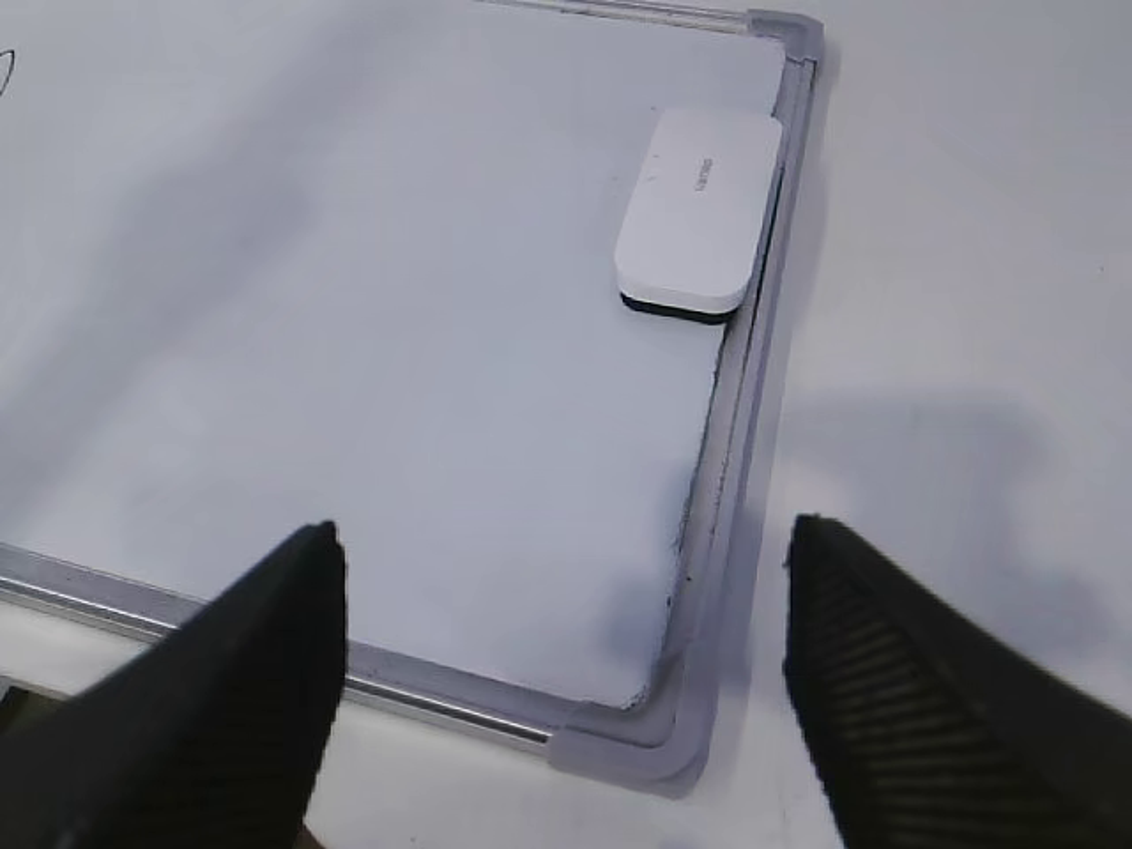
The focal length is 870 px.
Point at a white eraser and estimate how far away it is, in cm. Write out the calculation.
Pixel: (685, 252)
Edge pixels: (634, 195), (763, 226)
Size in the image = √((763 - 634)² + (226 - 195)²) = 133 px
Physical size ≈ 6.2 cm
Distance from the camera = focal length · physical size / size in the image = 870 · 6.2 / 133 = 40.6 cm
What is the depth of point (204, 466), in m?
0.365
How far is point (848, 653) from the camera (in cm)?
9.9
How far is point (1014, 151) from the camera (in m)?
0.485
